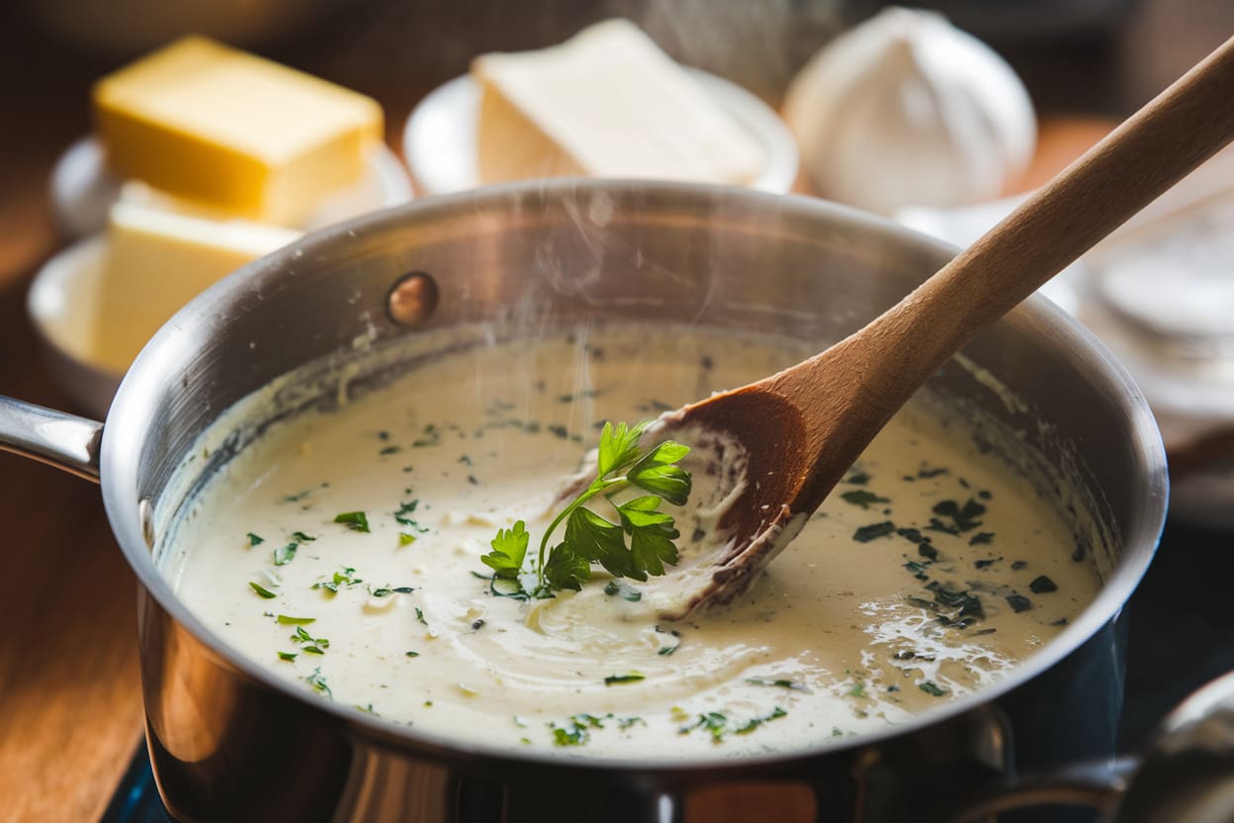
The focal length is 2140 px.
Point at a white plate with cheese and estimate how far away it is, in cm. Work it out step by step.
Pixel: (458, 125)
Edges: (402, 139), (787, 133)
Size in pixels = √((787 − 402)² + (139 − 133)²) = 385 px
Physical size ≈ 11.1 cm
Distance = focal length × physical size / size in pixels = 2140 × 11.1 / 385 = 61.7 cm
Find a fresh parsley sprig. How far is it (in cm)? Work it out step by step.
Pixel: (598, 527)
Edges: (495, 589), (687, 453)
Size in pixels = √((687 − 495)² + (589 − 453)²) = 235 px
Physical size ≈ 4.6 cm
Distance = focal length × physical size / size in pixels = 2140 × 4.6 / 235 = 41.9 cm
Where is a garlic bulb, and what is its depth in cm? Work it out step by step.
Pixel: (911, 115)
Edges: (785, 105), (1034, 128)
Size in pixels = √((1034 − 785)² + (128 − 105)²) = 250 px
Physical size ≈ 7.1 cm
Distance = focal length × physical size / size in pixels = 2140 × 7.1 / 250 = 60.8 cm
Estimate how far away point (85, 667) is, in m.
0.470
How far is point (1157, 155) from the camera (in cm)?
38.8
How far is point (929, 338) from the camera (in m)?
0.410
